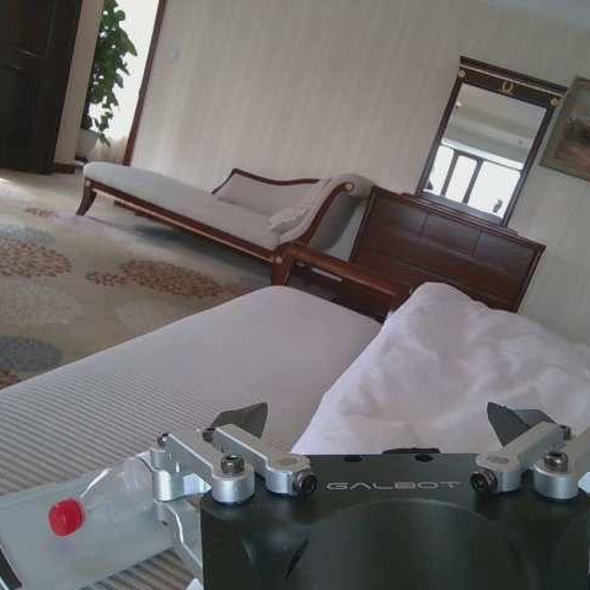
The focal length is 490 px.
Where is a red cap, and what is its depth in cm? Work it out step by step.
Position in the image: (68, 516)
Endpoints: (60, 500), (73, 534)
Size in pixels = √((73 - 60)² + (534 - 500)²) = 36 px
Actual size ≈ 3.4 cm
Distance from the camera = focal length × actual size / size in pixels = 490 × 3.4 / 36 = 46.3 cm
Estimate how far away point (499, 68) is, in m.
3.233
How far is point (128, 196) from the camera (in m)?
3.216
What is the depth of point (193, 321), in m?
1.140
